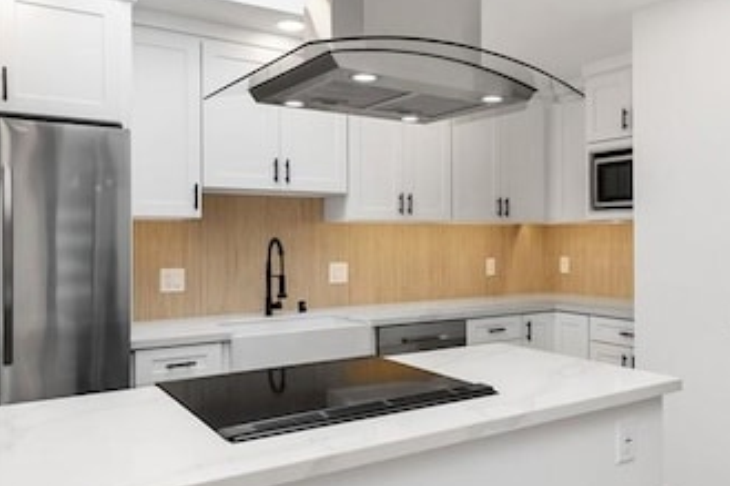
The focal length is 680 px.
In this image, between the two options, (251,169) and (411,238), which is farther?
(411,238)

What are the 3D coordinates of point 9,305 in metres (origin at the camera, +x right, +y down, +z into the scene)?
(-1.29, 0.23, 2.55)

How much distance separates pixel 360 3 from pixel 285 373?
1118mm

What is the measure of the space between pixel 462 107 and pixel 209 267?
7.10ft

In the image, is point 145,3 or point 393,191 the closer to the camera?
point 145,3

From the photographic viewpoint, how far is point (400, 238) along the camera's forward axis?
451cm

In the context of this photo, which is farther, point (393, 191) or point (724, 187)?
point (393, 191)

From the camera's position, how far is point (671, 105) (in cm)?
313

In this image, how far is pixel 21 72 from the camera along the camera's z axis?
2.67m

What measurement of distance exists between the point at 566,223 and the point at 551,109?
31.5 inches

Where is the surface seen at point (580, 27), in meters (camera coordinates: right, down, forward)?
(1.15, -1.14, 3.54)

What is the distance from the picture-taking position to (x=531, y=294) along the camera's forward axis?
5.15m

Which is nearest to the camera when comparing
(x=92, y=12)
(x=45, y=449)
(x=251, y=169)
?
(x=45, y=449)

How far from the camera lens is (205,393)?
1854 mm

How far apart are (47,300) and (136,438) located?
1.33 m

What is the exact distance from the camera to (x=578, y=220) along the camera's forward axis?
447 cm

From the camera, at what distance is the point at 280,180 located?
11.9 ft

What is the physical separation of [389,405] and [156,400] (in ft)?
2.04

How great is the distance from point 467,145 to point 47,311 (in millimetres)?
2735

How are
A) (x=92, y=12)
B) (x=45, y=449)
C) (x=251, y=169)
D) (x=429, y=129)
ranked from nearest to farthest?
(x=45, y=449), (x=92, y=12), (x=251, y=169), (x=429, y=129)

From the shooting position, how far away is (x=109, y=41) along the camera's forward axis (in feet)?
9.36

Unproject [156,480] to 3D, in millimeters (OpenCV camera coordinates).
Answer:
(-377, 432, 1258)

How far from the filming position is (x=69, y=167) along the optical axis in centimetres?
266
